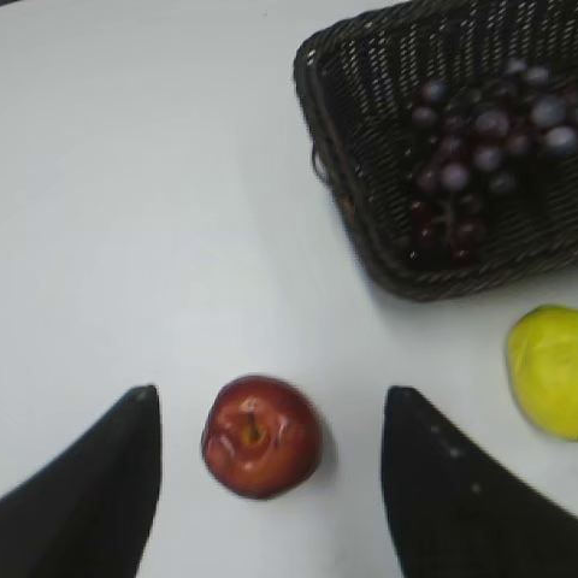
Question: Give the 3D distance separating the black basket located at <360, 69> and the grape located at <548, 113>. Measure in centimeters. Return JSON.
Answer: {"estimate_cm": 14.0}

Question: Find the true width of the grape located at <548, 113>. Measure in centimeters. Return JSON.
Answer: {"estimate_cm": 2.5}

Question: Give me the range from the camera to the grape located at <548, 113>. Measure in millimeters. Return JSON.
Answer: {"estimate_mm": 429}

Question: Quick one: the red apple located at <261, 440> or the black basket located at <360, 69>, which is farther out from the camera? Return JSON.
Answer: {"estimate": "black basket"}

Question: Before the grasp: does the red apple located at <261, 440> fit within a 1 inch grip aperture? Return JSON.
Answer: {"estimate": false}

